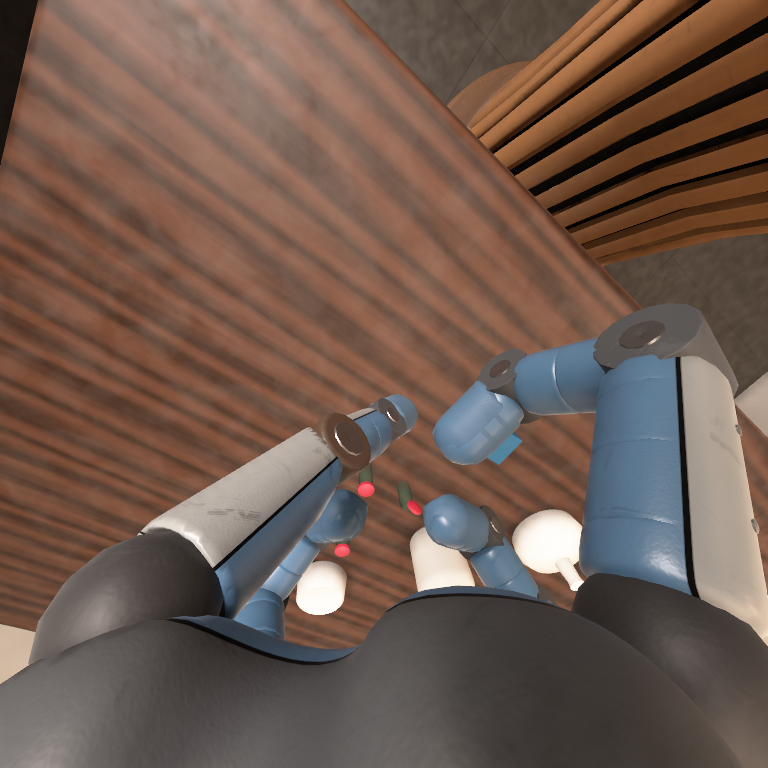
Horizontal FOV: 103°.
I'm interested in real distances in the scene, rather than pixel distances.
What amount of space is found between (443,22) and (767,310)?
1.682m

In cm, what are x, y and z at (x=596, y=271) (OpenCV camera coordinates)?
(28.8, -15.2, 41.3)

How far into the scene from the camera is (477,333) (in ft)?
1.420

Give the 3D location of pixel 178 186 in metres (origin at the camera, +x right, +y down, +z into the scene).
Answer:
(-0.226, -0.218, 0.336)

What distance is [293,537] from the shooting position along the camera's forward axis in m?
0.068

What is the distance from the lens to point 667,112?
1.159 feet

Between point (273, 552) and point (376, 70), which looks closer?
point (273, 552)

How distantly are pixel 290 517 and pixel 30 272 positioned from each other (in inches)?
20.24

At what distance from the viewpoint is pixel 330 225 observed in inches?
14.30

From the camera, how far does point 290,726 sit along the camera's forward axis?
0.035 metres

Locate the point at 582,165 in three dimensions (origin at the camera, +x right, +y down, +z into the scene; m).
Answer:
(0.324, -0.357, 0.498)

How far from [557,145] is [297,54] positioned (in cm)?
42.4

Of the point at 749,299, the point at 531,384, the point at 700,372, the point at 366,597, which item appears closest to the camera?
the point at 700,372

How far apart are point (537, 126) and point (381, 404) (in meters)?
0.598

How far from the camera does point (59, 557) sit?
0.535 m

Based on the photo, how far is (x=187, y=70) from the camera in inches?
11.78

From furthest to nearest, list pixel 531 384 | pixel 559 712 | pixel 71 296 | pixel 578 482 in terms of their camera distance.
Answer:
pixel 578 482
pixel 71 296
pixel 531 384
pixel 559 712

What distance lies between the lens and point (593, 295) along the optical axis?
1.393 feet

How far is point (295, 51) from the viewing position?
0.300 m

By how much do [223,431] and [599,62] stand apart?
703 mm

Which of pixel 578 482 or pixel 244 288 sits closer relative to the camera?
pixel 244 288

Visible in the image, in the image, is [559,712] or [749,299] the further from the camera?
[749,299]

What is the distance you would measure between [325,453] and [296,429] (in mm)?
405
